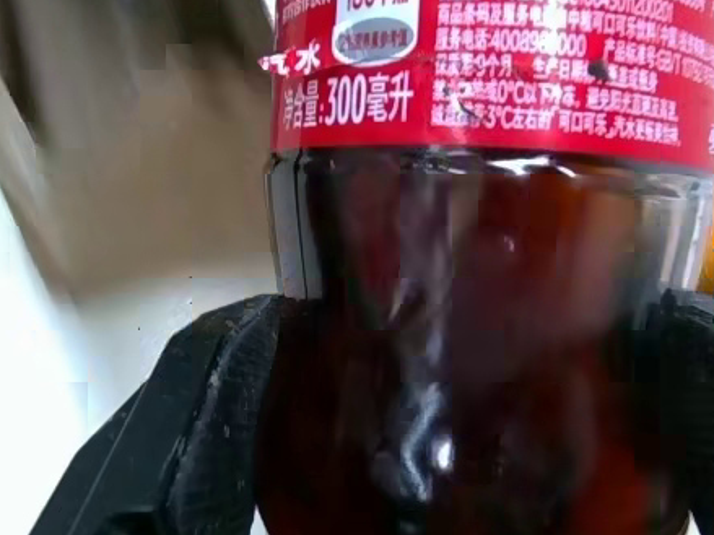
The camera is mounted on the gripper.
What's the distance from my viewpoint to the bottle at (485,270)? Give it in centimetres. Number only. 7.6
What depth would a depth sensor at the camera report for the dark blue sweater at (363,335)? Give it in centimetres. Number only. No dark blue sweater in this image.
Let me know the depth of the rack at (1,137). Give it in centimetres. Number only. Not in the image.
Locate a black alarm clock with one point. Black alarm clock not visible.
